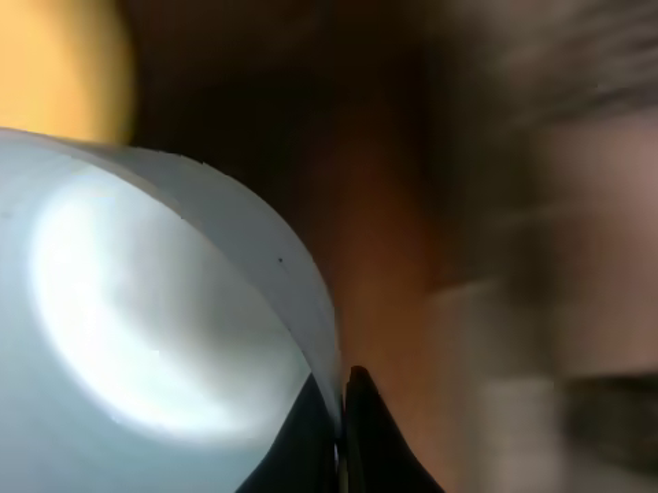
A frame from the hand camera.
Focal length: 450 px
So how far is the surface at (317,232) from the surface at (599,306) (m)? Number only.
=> 0.183
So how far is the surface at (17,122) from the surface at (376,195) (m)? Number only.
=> 0.193
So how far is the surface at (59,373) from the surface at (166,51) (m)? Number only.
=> 0.179
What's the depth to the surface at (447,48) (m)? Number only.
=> 0.269
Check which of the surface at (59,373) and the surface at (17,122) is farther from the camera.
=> surface at (17,122)
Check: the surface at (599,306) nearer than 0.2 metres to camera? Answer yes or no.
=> no
